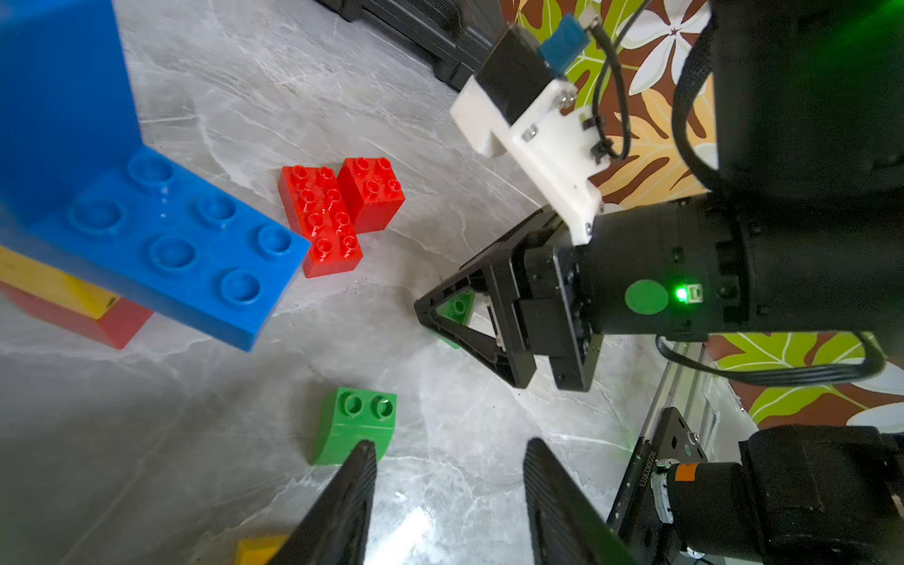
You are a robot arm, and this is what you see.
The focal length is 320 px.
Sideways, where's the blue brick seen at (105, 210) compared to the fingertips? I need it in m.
left by 0.080 metres

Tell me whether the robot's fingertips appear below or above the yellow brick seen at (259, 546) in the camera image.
above

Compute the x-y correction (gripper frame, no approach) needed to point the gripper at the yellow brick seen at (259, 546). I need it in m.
left by 0.077 metres / down by 0.061 metres

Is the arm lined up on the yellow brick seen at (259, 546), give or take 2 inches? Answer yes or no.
no

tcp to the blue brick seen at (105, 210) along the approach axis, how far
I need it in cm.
about 1.1 centimetres

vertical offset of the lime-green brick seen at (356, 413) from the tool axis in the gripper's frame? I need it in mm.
down by 32 millimetres

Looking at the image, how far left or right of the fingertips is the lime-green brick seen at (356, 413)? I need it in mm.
left by 44 millimetres

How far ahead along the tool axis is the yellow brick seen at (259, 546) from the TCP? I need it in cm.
about 0.7 centimetres

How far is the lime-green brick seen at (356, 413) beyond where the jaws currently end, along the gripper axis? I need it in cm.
about 4.5 centimetres

